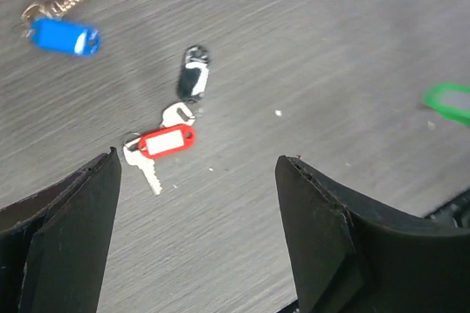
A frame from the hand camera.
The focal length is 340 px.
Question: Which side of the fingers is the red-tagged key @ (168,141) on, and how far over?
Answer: Close to 2.9 centimetres to the left.

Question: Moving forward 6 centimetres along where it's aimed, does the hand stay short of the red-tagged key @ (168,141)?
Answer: Yep

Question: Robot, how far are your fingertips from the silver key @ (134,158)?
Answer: I'd put it at 14.5 centimetres.

